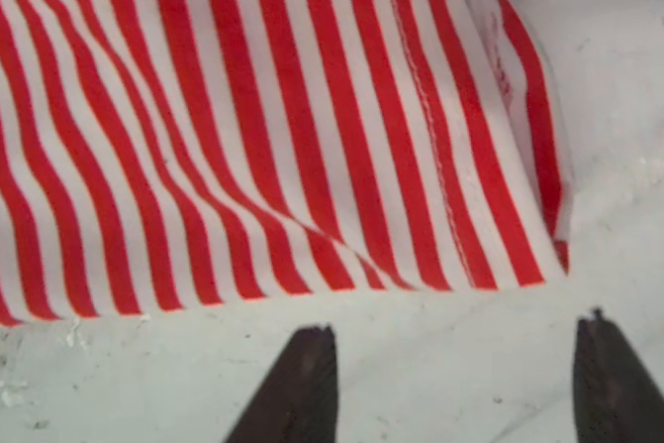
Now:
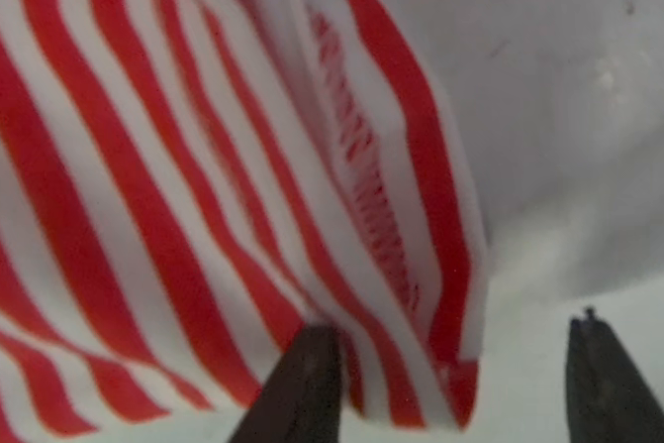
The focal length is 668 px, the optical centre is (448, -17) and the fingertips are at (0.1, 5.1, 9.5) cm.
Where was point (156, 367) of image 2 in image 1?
[348, 249]
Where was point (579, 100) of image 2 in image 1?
[633, 82]
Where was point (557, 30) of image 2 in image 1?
[620, 34]
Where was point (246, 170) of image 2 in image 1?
[430, 108]
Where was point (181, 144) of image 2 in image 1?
[389, 92]
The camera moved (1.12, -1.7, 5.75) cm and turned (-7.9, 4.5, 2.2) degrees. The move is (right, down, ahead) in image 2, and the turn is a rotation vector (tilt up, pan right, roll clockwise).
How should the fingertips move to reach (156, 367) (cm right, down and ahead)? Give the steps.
Match in image 1: (348, 249)
Lens distortion: small
With the camera's turn undone = (348, 249) rotated by (7.9, -4.5, -2.2) degrees = (308, 155)
Shift in y = 155 − 367 = -212 px
Pixels from centre = 155 − (-17) = 172 px
Depth = (focal length × move down − pixels from centre × move ahead) ÷ shift = (668 × (-1.7) − 172 × 5.75) ÷ (-212) = (-1135.6 − 989) ÷ (-212) = -2124.6 ÷ (-212) = 10.0 cm
Right of the camera ≈ -4.4 cm
Down from the camera ≈ 5.4 cm
From the fingertips = (right, down, depth) − fingertips = (-4.4, 5.4, 10.0) − (0.1, 5.1, 9.5) = (-4.5, 0.3, 0.5) cm
If I closed now, would that point be between the fingertips? maybe
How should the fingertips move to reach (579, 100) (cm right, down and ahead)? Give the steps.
Match in image 1: (633, 82)
Lens distortion: small
With the camera's turn undone = (633, 82) rotated by (7.9, -4.5, -2.2) degrees = (578, -18)
Shift in y = -18 − 100 = -118 px
Pixels from centre = -18 − (-17) = -1 px
Depth = (focal length × move down − pixels from centre × move ahead) ÷ shift = (668 × (-1.7) − (-1) × 5.75) ÷ (-118) = (-1135.6 − (-5.75)) ÷ (-118) = -1129.85 ÷ (-118) = 9.6 cm
Right of the camera = (x − centre x) × depth ÷ focal length = (579 − 448) × 9.6 ÷ 668 = 1.9 cm
Down from the camera = (y − centre y) × depth ÷ focal length = (100 − (-17)) × 9.6 ÷ 668 = 1.7 cm
From the fingertips = (right, down, depth) − fingertips = (1.9, 1.7, 9.6) − (0.1, 5.1, 9.5) = (1.8, -3.4, 0.1) cm
If I closed now, would that point be between the fingertips? no
